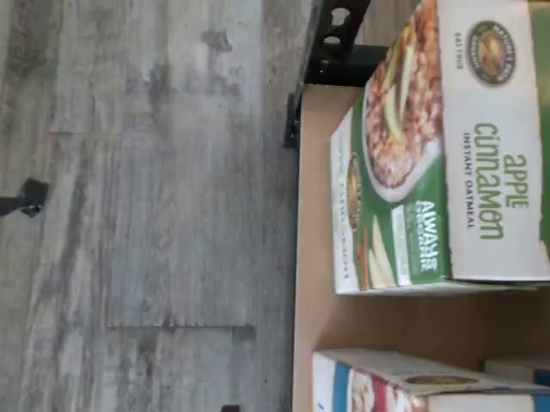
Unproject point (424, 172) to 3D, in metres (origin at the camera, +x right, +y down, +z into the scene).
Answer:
(0.060, -0.018, 0.218)

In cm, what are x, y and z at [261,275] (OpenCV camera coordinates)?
(-1.9, 5.5, 47.8)

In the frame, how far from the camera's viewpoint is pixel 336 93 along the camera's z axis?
1.415 feet

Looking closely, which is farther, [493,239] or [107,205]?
[107,205]

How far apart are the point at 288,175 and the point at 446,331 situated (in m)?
0.201

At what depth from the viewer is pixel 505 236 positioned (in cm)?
20.8

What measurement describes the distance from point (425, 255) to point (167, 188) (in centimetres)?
32.4

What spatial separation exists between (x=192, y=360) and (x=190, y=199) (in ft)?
0.478

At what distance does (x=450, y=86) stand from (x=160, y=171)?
1.090ft

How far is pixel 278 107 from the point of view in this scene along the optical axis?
1.681 ft

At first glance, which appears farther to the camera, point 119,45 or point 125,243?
point 119,45

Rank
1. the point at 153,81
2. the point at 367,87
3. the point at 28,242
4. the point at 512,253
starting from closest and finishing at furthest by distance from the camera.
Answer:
the point at 512,253 < the point at 367,87 < the point at 28,242 < the point at 153,81

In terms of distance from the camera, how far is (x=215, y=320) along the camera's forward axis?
0.467 metres

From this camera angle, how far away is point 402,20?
54.1 centimetres

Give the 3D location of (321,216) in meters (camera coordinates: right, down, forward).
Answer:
(0.032, 0.001, 0.411)

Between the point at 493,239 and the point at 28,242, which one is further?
the point at 28,242

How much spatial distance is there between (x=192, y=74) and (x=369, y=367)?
352mm

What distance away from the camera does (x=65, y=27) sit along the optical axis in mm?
514

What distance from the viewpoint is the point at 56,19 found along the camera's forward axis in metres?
0.515

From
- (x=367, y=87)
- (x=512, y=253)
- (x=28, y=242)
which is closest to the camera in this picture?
(x=512, y=253)

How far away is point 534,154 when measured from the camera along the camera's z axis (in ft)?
0.707

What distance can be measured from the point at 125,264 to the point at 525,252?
0.357 meters

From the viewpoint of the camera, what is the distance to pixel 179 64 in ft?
1.685
